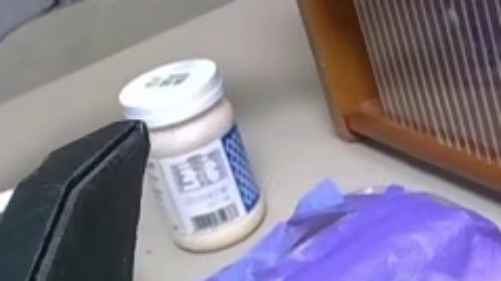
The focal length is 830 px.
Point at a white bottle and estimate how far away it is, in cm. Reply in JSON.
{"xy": [202, 179], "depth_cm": 43.9}
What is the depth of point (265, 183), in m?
0.501
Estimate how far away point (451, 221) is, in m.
0.314
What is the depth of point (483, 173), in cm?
42.1
